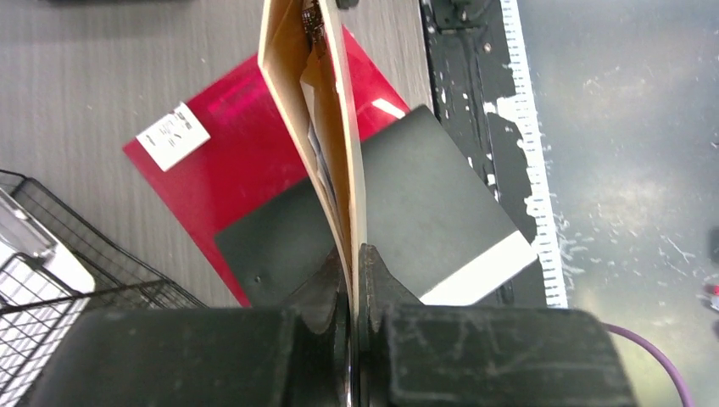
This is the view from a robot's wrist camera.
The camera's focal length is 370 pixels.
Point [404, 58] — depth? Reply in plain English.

I'd estimate 48.4 cm.

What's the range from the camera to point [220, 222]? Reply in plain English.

About 44.8 cm from the camera.

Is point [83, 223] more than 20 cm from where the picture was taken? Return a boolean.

true

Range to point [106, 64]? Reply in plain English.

Point [106, 64] sits about 46.8 cm away.

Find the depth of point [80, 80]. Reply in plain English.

That's 46.4 cm.

